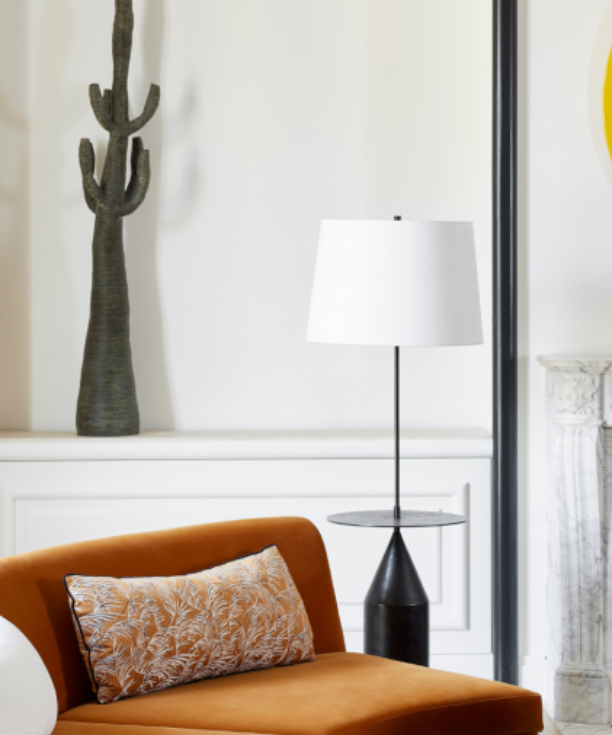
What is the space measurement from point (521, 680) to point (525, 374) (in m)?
0.99

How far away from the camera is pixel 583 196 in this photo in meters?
4.70

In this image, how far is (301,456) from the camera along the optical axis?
4730mm

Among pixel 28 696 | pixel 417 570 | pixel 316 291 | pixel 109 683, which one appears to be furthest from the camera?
pixel 417 570

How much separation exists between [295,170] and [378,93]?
384 millimetres

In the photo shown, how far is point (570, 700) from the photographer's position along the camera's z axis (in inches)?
175

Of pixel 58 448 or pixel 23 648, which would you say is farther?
pixel 58 448

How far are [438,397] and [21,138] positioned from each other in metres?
1.66

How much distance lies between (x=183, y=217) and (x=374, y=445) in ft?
3.37

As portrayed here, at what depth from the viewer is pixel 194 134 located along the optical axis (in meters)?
5.00

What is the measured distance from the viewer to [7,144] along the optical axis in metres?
4.99

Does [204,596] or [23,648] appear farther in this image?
[204,596]

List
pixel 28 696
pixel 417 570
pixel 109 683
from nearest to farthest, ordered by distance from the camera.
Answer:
pixel 28 696 < pixel 109 683 < pixel 417 570

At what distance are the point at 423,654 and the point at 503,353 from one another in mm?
1115

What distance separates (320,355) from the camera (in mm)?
5065

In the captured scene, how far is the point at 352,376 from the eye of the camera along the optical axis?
507 centimetres

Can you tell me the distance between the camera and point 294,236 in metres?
5.04

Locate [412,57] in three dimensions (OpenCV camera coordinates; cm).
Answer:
(36, -105, 505)

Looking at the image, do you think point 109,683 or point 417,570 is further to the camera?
point 417,570

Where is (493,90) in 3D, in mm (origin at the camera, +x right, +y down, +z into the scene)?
(589, -870, 4685)

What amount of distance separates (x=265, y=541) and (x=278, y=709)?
2.10ft

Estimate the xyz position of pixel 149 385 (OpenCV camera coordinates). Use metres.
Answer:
(-0.53, 0.06, 5.03)

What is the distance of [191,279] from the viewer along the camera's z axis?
5.03 metres
